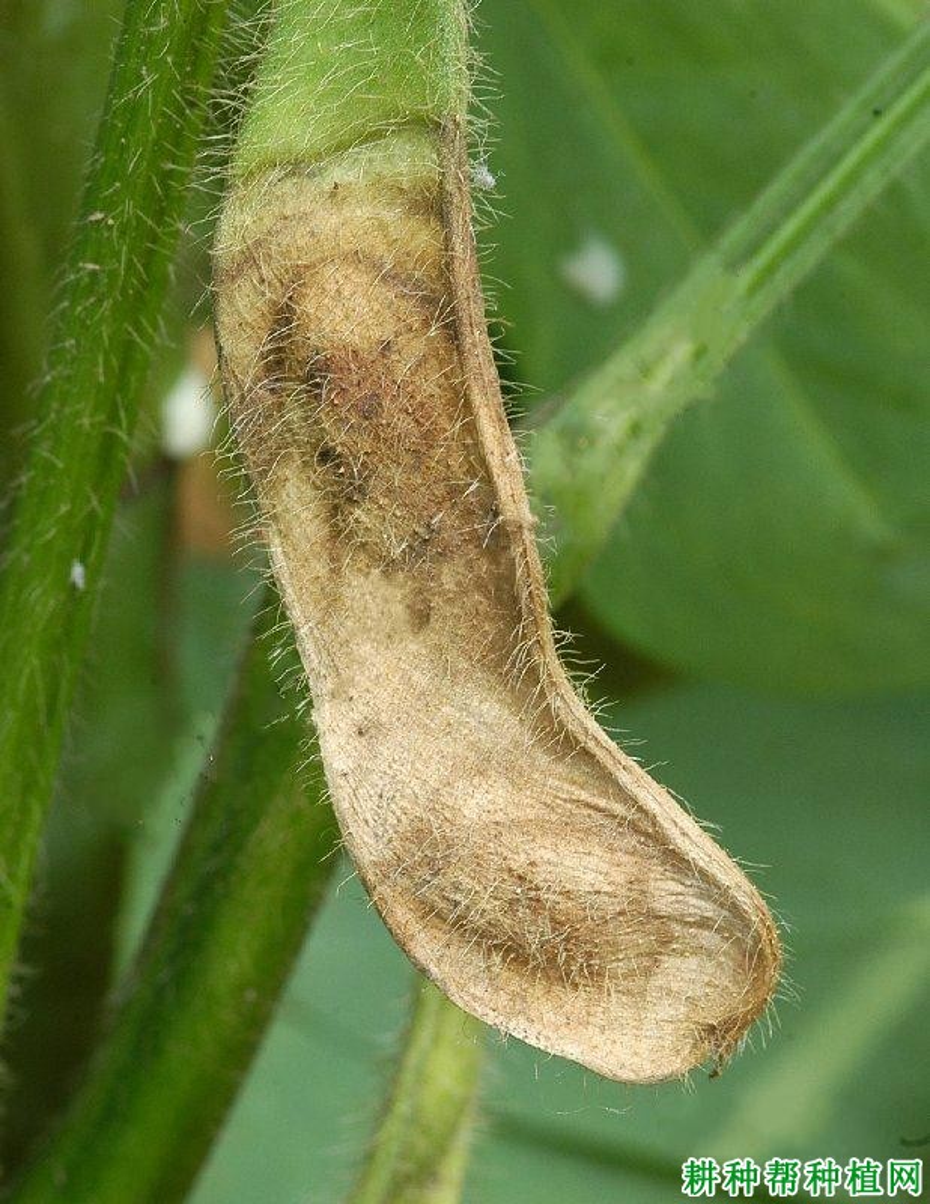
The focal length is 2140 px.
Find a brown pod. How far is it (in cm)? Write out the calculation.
Location: (458, 635)
Opposite edges: (277, 169), (631, 1079)
Size in pixels = √((631 - 277)² + (1079 - 169)²) = 976 px
Physical size ≈ 3.6 cm
Distance = focal length · physical size / size in pixels = 2140 · 3.6 / 976 = 7.9 cm
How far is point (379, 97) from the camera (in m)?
0.08
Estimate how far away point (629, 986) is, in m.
0.08
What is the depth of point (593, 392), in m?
0.10
